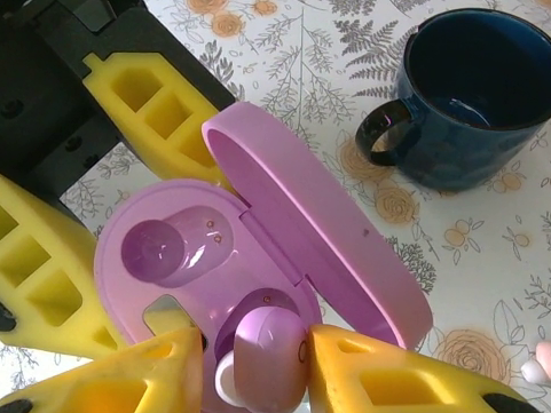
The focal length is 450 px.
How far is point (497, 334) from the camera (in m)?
0.26
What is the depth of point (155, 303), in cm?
9.8
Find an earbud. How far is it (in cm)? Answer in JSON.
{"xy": [266, 364], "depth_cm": 8.4}
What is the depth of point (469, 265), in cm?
28.3
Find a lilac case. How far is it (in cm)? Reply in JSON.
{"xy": [201, 249], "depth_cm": 10.3}
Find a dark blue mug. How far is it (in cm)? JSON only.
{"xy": [482, 78], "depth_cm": 30.0}
